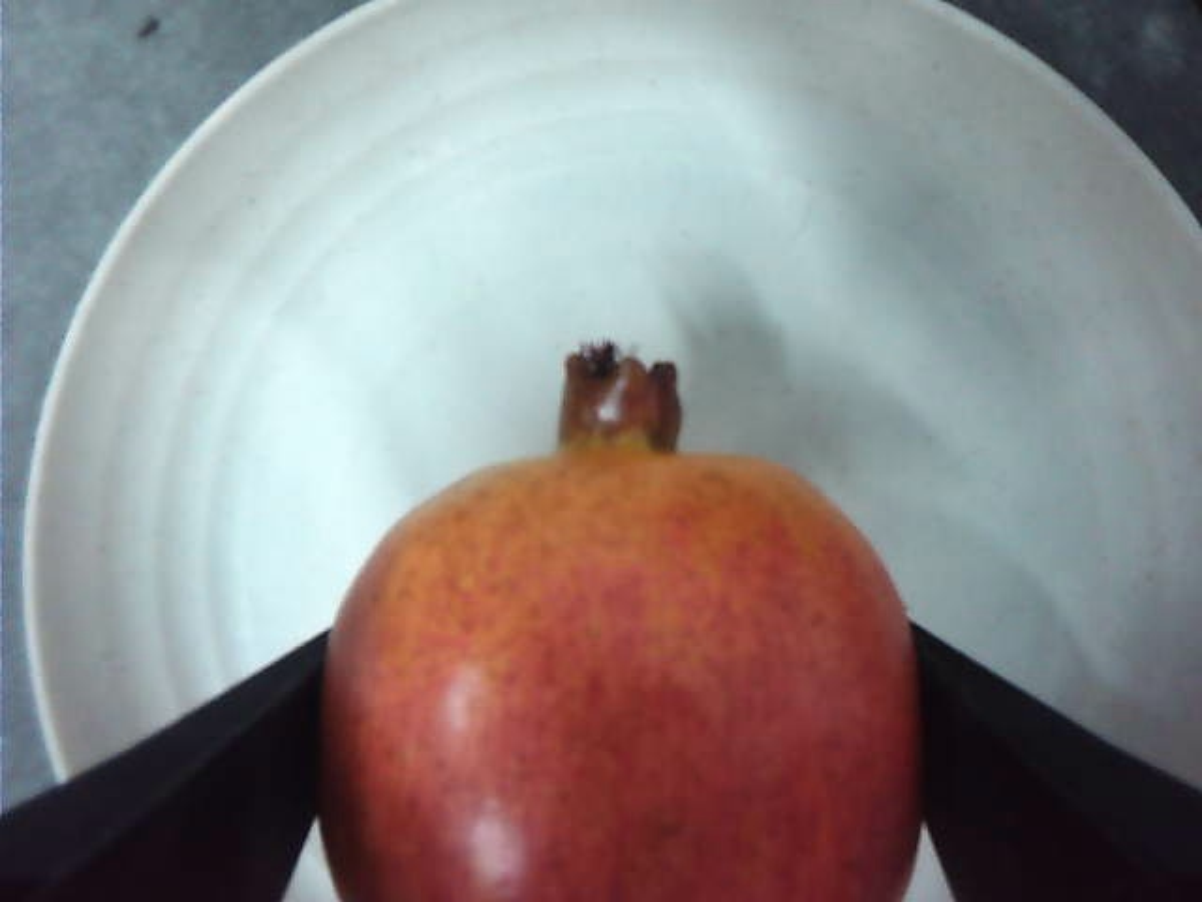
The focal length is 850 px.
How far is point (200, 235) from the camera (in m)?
0.15
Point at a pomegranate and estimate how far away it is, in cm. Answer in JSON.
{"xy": [620, 696], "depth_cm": 8.2}
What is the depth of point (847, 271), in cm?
15.2
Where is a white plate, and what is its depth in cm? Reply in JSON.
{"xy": [280, 376], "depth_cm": 15.9}
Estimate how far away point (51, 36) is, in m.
0.17
